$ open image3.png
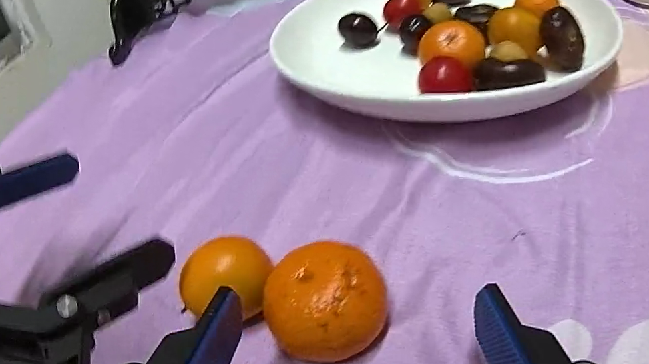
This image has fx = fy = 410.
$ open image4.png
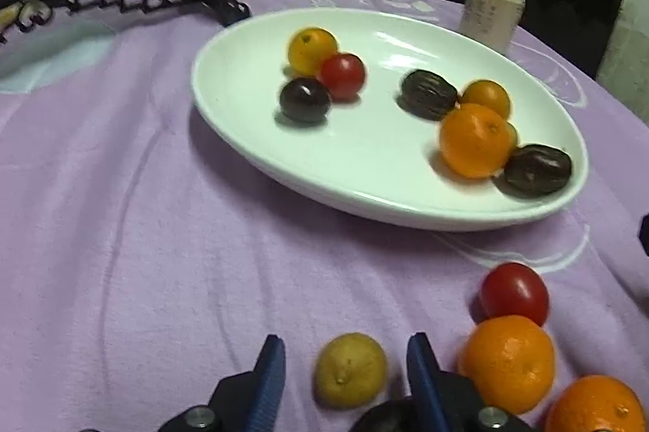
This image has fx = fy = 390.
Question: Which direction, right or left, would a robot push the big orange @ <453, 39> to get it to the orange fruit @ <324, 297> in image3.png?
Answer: Left

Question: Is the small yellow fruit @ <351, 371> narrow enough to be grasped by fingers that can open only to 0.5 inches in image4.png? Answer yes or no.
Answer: No

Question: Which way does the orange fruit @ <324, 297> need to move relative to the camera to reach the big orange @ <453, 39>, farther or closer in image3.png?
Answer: Farther

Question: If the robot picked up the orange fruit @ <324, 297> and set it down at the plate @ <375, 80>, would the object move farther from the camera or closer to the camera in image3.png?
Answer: Farther

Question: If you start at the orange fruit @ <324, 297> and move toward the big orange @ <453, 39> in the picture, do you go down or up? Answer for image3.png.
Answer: Up

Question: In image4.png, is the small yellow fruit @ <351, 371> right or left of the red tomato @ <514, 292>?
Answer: Left

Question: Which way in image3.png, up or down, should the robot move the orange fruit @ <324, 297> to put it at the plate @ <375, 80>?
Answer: Up

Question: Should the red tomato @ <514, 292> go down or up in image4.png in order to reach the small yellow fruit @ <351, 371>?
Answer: Down

